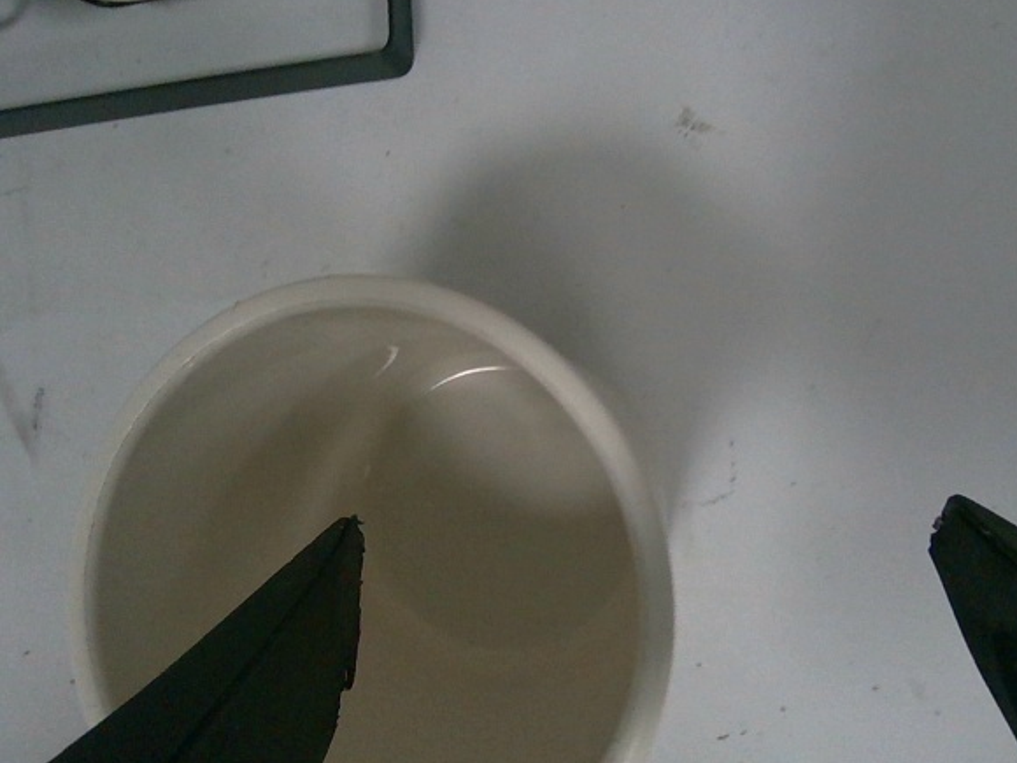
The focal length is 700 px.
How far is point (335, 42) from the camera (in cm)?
20.6
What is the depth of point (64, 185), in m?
0.22
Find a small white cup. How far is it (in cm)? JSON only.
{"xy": [395, 404], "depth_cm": 18.8}
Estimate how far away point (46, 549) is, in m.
0.22
